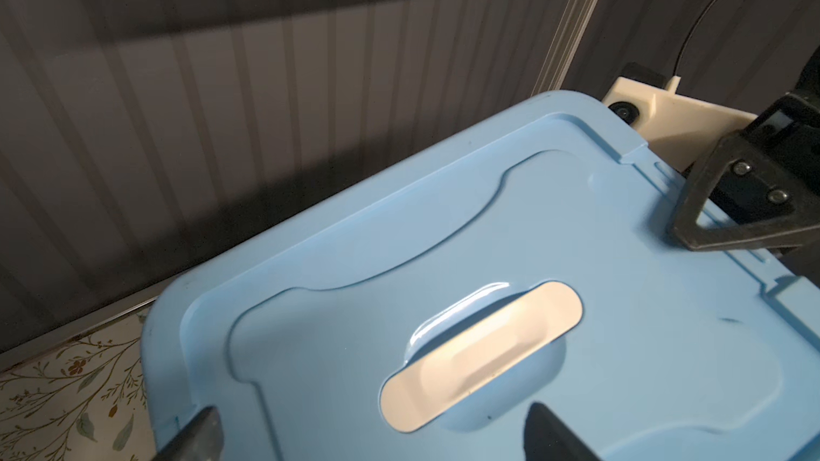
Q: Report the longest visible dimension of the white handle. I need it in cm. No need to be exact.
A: 12
